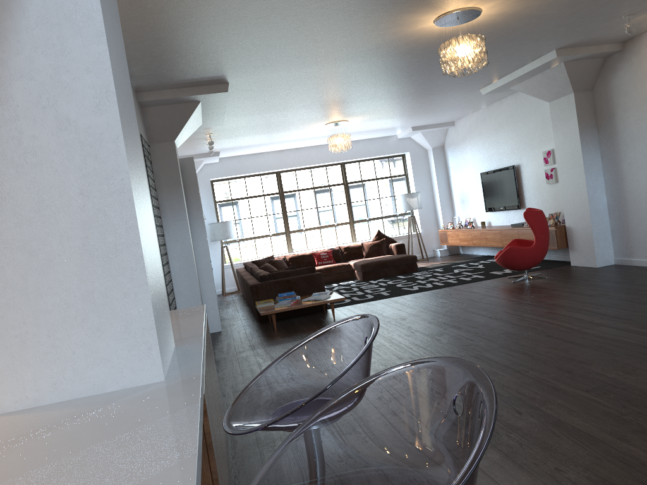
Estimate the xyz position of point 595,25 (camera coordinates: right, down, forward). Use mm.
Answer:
(3062, -2444, 6308)

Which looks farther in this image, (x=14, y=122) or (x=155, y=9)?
(x=155, y=9)

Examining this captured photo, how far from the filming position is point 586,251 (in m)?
8.31

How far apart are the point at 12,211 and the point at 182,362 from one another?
80cm

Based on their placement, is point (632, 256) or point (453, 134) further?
point (453, 134)

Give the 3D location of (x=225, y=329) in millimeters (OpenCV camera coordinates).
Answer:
(-1359, 1209, 7799)

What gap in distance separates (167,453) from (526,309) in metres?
5.51

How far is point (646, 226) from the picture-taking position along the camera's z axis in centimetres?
748

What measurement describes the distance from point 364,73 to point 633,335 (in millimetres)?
4174

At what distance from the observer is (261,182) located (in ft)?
42.6

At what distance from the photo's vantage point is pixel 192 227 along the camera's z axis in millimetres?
7604

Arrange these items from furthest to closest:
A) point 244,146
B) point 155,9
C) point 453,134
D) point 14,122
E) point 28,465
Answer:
point 453,134 → point 244,146 → point 155,9 → point 14,122 → point 28,465

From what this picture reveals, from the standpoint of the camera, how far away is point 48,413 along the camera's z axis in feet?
5.63

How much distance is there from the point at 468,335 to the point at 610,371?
1659 mm

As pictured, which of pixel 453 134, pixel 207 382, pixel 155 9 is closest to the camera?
pixel 207 382

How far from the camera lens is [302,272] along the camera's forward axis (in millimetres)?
8177

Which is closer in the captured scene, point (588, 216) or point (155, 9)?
point (155, 9)

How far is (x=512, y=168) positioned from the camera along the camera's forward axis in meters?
10.3

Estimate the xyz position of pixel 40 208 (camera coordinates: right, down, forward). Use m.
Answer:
(-0.91, -0.11, 1.81)

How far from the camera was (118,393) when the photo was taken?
183 centimetres

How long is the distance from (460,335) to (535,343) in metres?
0.83

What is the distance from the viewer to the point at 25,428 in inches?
62.8

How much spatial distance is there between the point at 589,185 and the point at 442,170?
526cm
